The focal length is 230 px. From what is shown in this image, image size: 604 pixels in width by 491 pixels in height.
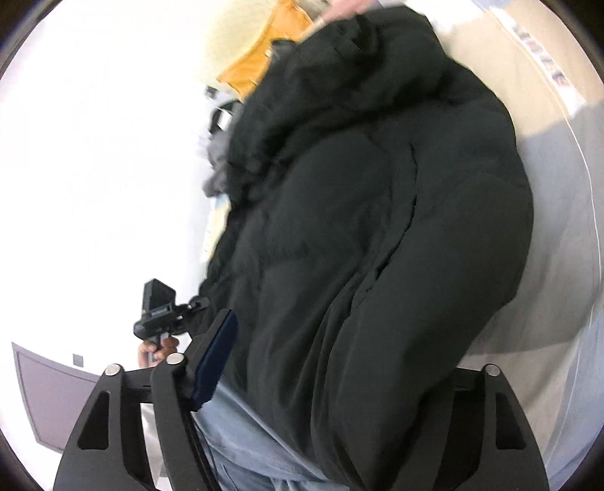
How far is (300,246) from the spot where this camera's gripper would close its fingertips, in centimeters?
13.8

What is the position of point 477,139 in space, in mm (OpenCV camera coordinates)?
(143, -90, 130)

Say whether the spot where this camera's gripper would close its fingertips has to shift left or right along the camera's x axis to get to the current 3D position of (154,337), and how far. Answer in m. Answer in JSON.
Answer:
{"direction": "left", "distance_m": 0.303}

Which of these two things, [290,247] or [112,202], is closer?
[290,247]

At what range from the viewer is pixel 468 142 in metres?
0.137

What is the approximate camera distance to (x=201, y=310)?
1.424ft

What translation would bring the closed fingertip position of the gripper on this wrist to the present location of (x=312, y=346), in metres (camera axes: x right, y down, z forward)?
(0.010, 0.052, 0.075)

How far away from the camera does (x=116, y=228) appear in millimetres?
1150

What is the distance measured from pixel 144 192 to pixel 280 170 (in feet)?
4.583

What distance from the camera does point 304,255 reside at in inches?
9.88

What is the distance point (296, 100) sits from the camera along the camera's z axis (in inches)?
10.48

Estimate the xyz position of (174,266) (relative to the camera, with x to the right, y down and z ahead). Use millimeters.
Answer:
(-838, 95, 1377)

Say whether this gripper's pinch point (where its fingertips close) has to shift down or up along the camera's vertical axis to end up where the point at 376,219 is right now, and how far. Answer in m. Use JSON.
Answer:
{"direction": "up", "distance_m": 0.065}

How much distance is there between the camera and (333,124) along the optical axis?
10.19 inches

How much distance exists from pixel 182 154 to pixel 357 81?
164.8 centimetres

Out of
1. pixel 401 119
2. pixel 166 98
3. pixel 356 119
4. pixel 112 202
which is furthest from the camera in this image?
pixel 166 98

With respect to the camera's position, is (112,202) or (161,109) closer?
(112,202)

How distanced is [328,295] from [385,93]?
0.229 m

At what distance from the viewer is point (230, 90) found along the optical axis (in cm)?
117.0

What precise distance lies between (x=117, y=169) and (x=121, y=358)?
4.182 feet

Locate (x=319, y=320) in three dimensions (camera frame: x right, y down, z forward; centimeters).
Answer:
(1.8, 6.4, 21.1)

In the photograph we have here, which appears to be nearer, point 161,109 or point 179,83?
point 179,83

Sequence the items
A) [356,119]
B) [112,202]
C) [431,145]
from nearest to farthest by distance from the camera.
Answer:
[431,145], [356,119], [112,202]

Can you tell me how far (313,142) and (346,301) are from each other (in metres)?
0.217

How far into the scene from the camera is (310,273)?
23.8 cm

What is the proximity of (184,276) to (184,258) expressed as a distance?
117mm

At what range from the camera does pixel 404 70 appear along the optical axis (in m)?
0.171
